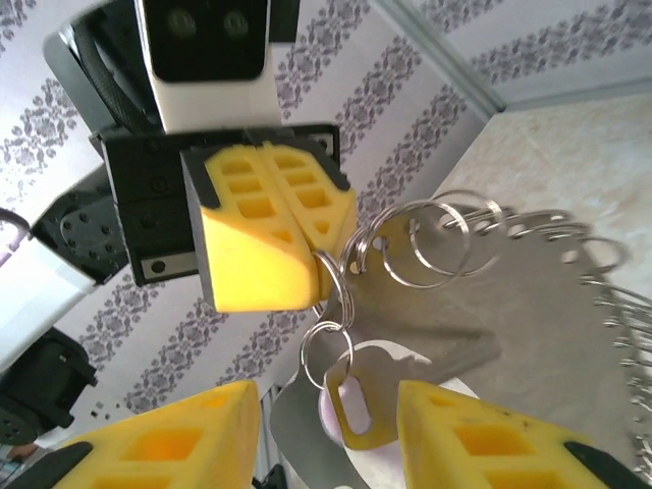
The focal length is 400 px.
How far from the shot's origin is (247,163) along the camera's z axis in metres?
0.141

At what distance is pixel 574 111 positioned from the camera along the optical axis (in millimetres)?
576

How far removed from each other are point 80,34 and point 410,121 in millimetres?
679

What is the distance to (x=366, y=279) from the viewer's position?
0.134m

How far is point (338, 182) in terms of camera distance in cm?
13.7

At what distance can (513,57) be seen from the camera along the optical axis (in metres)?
0.655

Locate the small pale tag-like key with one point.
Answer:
(351, 409)

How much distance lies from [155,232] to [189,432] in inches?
4.43

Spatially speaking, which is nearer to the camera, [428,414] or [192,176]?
[428,414]

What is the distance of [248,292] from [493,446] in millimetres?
73

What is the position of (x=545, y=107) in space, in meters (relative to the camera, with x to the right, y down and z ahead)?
(0.364, -0.234, 0.659)

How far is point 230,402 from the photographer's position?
7.8 cm

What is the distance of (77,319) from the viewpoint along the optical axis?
28.95 inches

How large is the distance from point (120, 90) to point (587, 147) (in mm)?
540

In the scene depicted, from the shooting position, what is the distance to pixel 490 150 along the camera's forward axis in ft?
2.306

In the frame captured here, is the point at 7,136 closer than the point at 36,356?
No

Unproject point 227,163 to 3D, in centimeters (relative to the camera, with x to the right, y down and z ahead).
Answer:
(-3.4, -3.0, 13.9)

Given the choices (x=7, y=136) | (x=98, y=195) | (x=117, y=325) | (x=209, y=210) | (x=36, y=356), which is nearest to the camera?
(x=209, y=210)
